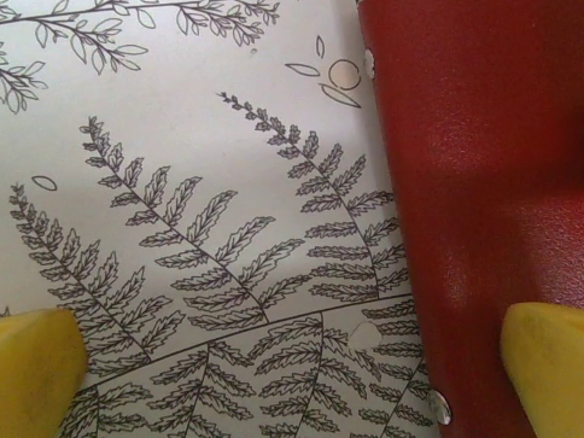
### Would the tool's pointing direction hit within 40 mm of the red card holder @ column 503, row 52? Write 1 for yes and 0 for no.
0

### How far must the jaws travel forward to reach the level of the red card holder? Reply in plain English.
Looks like 24 mm.

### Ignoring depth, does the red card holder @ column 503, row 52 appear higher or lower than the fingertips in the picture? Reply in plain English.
The red card holder @ column 503, row 52 is higher in the picture.

